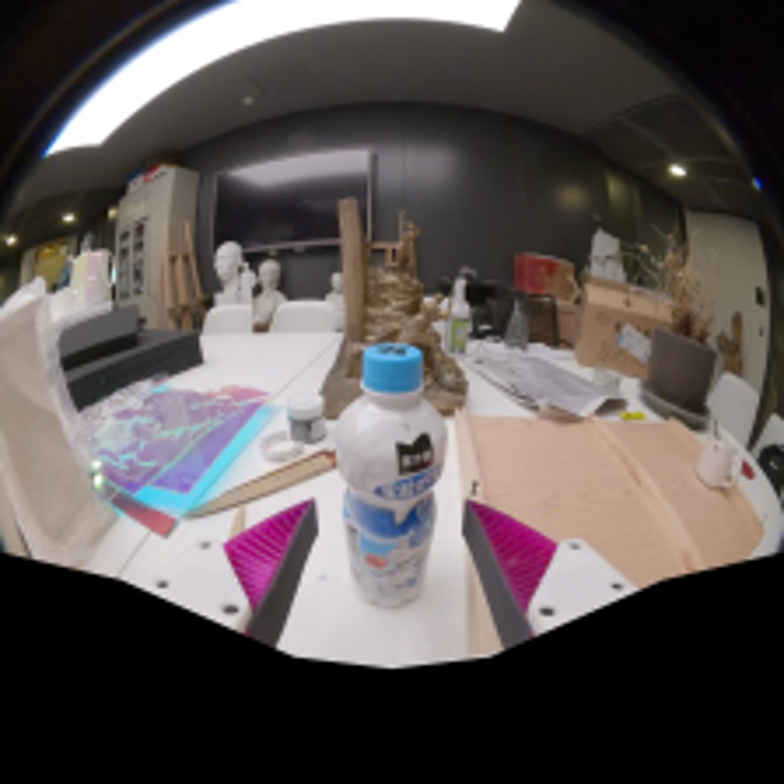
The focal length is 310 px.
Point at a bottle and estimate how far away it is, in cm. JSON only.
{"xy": [390, 442], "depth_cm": 14.3}
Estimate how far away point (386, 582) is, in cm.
18.3
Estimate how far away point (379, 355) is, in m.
0.149
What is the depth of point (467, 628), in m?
0.182
